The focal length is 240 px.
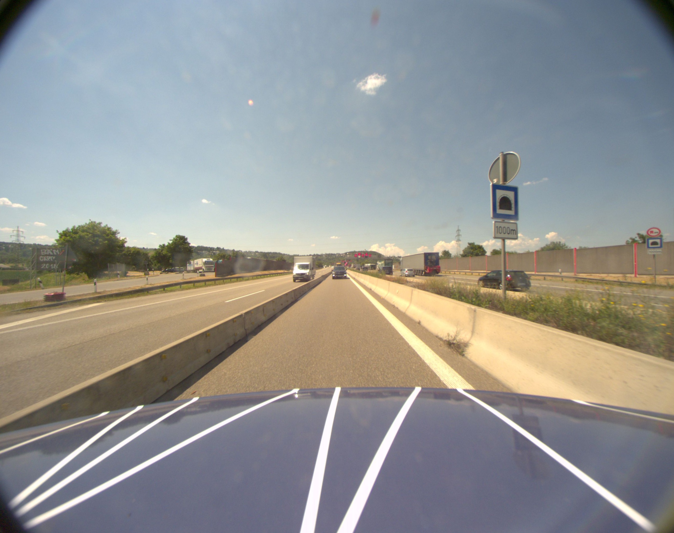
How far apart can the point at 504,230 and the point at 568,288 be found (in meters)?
18.2

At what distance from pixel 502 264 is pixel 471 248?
3937 cm

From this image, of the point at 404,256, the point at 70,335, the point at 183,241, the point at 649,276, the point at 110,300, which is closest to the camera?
the point at 70,335

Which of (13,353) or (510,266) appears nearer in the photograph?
(13,353)

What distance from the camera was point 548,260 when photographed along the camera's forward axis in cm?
3381

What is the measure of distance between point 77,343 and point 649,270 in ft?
132

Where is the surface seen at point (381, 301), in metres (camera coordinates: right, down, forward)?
(1.98, 1.49, 10.89)

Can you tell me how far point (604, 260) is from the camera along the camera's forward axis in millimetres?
26575

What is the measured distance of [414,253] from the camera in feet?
148

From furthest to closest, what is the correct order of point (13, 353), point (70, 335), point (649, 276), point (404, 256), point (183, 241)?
point (183, 241), point (404, 256), point (649, 276), point (70, 335), point (13, 353)

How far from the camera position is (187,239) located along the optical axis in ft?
188

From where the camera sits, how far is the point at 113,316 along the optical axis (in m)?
9.40

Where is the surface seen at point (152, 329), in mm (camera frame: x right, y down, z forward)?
(-5588, 1796, 7111)

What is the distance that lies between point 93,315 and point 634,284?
33.0 metres

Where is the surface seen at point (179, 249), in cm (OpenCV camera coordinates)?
(-3606, -441, 5382)

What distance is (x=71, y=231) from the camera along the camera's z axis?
36.0 m

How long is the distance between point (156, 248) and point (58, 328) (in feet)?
223

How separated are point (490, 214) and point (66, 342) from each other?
1093 cm

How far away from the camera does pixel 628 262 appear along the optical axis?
80.3 feet

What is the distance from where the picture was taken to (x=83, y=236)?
34.1 metres

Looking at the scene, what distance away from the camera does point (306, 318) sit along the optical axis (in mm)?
7854

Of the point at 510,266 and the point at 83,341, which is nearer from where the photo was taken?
the point at 83,341

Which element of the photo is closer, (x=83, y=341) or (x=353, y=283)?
(x=83, y=341)
